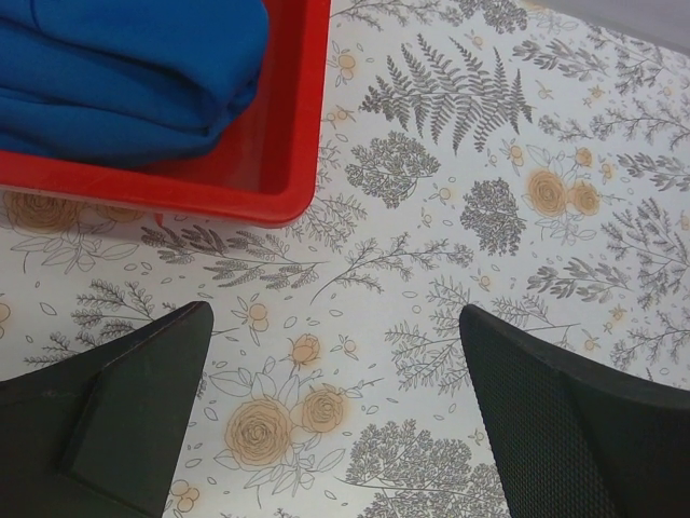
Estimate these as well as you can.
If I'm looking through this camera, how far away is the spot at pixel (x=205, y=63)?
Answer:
Approx. 18.7 centimetres
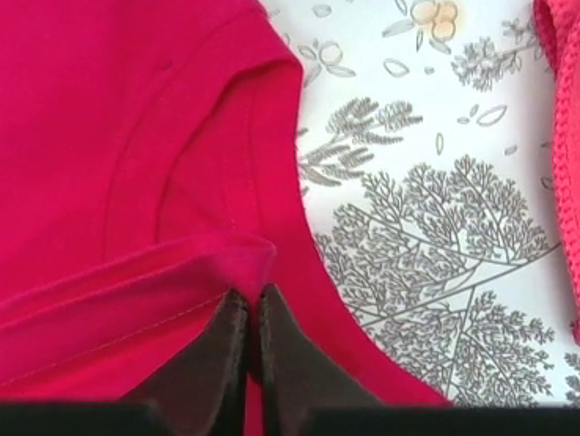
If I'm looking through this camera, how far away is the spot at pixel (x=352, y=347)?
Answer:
Approx. 23.0 centimetres
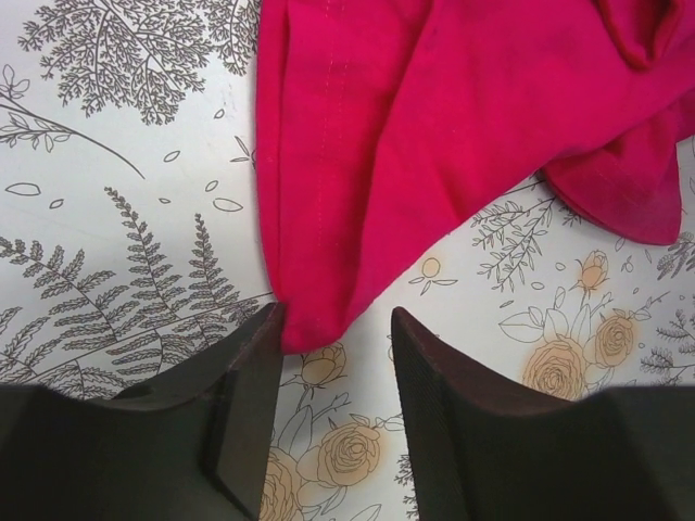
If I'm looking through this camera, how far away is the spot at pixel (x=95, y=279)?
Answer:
Approx. 13.4 centimetres
